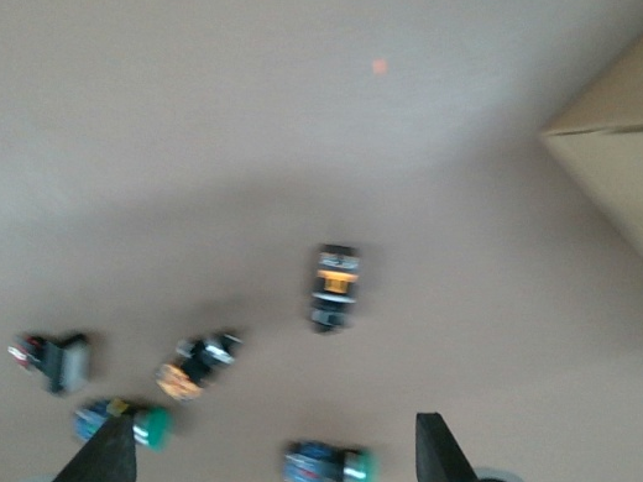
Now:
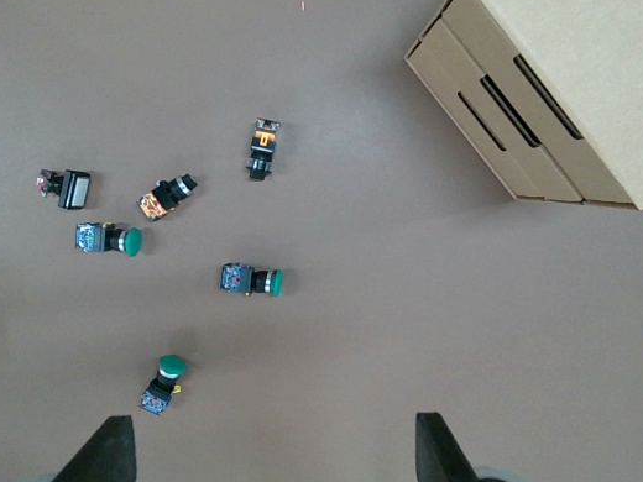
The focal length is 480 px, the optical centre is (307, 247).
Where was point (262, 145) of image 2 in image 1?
[333, 290]
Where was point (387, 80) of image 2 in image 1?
[515, 168]
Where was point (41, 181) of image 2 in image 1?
[17, 353]
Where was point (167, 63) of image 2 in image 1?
[178, 171]
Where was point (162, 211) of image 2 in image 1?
[192, 388]
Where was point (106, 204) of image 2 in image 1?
[113, 373]
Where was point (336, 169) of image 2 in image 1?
[442, 304]
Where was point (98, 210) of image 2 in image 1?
[102, 382]
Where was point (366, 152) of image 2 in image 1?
[486, 276]
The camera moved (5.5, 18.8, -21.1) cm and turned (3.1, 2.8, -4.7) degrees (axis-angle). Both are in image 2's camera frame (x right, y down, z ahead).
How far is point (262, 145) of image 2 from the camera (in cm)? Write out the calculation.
Same point in image 1: (333, 290)
Lens distortion: small
Without the rotation = (333, 290) rotated by (-3.1, -2.8, 4.7) degrees = (305, 317)
Disparity in y = 317 − 145 = 172 px
Pixels from centre = 317 − 247 = 70 px
Depth = (focal length × move down − pixels from centre × move ahead) / disparity = (480 × 18.8 − 70 × (-21.1)) / 172 = (9024 − (-1477)) / 172 = 10501 / 172 = 61.1 cm
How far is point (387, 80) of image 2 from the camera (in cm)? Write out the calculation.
Same point in image 1: (515, 168)
Lens distortion: small
Without the rotation = (515, 168) rotated by (-3.1, -2.8, 4.7) degrees = (491, 212)
Disparity in y = 212 − 80 = 132 px
Pixels from centre = 212 − 247 = -35 px
Depth = (focal length × move down − pixels from centre × move ahead) / disparity = (480 × 18.8 − (-35) × (-21.1)) / 132 = (9024 − 738.5) / 132 = 8285.5 / 132 = 62.8 cm
